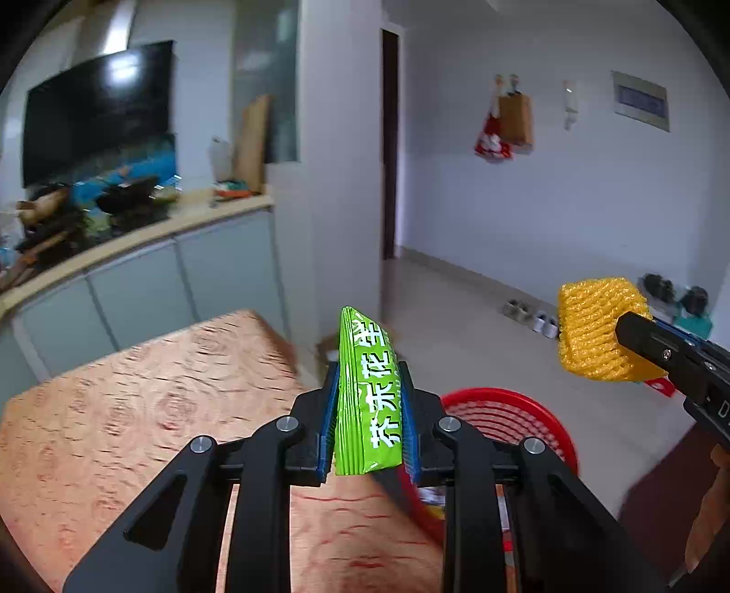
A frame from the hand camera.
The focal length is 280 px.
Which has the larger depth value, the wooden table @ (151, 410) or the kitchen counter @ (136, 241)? kitchen counter
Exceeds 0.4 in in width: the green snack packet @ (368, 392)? yes
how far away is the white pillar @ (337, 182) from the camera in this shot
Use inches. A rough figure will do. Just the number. 33
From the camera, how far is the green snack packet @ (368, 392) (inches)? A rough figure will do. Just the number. 4
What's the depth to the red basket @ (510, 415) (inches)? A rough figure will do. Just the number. 12
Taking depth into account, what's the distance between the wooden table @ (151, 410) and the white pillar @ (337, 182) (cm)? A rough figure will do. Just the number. 80
